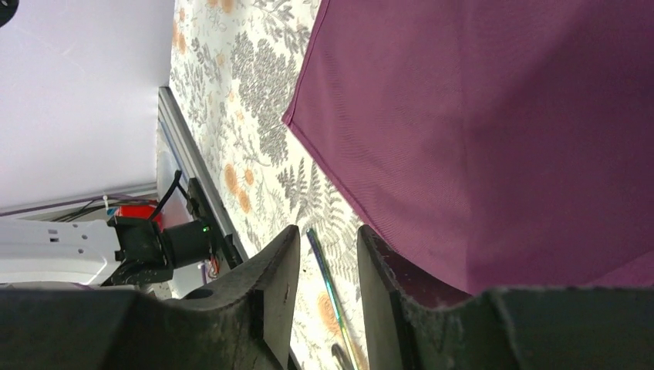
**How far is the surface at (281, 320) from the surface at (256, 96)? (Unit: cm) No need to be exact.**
My estimate is 28 cm.

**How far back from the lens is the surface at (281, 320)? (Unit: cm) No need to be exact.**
9 cm, roughly.

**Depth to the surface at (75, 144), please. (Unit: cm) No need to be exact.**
Estimated at 62 cm.

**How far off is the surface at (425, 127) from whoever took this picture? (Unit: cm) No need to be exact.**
Approximately 18 cm.

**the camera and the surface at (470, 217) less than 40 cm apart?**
Yes

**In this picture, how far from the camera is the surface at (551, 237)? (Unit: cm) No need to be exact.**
About 14 cm from the camera.

